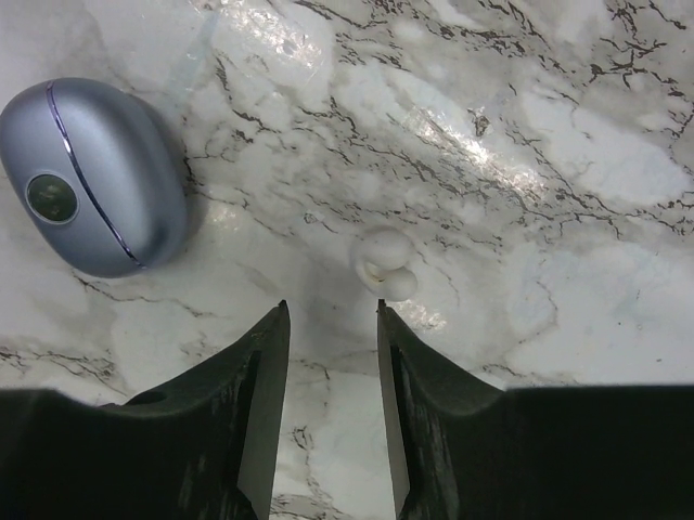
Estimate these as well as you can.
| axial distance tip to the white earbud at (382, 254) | 3 cm. |
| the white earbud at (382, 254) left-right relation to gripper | Right. |
